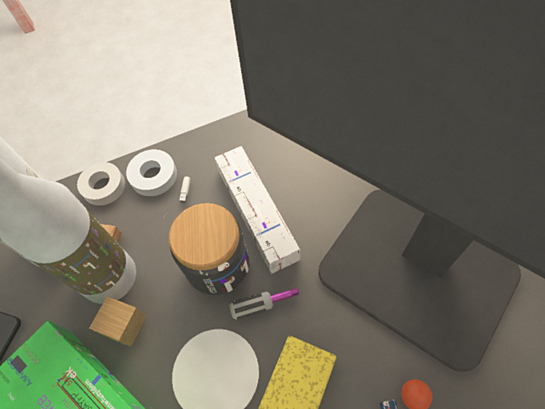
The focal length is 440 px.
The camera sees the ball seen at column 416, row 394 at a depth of four hundred seventy-three millimetres.
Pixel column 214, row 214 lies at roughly five hundred twelve millimetres from the camera.
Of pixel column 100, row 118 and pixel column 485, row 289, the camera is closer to pixel column 485, row 289.
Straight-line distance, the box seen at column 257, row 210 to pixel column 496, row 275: three hundred eighteen millimetres.
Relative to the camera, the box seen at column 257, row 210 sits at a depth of five hundred eighty-five millimetres.
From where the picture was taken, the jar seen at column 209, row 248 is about four hundred ninety-two millimetres away.
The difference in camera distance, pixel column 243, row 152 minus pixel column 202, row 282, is one hundred eight millimetres.
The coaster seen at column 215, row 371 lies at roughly five hundred twenty-two millimetres from the camera.
